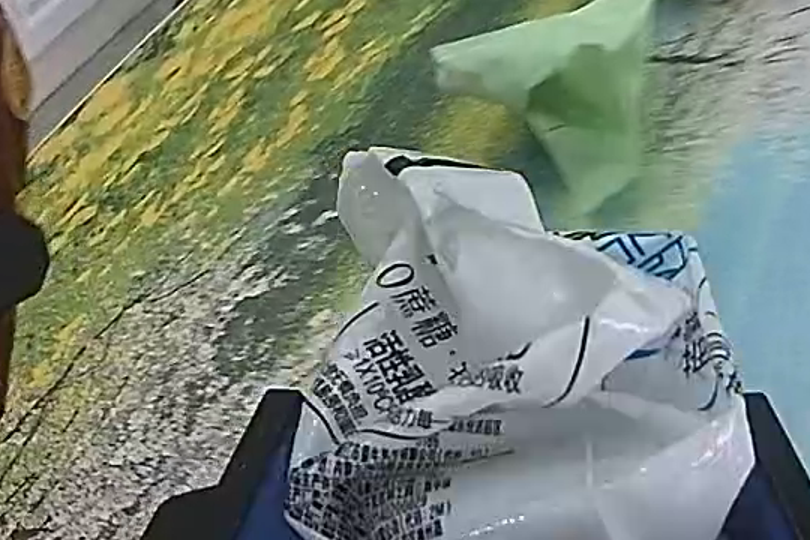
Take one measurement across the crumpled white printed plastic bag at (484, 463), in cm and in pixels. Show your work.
Actual size ≈ 5.0 cm
Edges: (299, 432), (733, 506)
Size in pixels = √((733 - 299)² + (506 - 432)²) = 440 px
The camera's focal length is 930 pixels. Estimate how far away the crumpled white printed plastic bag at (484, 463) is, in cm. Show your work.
Distance from the camera = focal length × actual size / size in pixels = 930 × 5.0 / 440 = 10.6 cm
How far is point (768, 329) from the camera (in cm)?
23.3
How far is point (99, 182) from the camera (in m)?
0.421
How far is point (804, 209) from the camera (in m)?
0.260
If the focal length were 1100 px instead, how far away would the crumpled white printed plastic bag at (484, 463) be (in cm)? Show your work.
Distance from the camera = focal length × actual size / size in pixels = 1100 × 5.0 / 440 = 12.5 cm
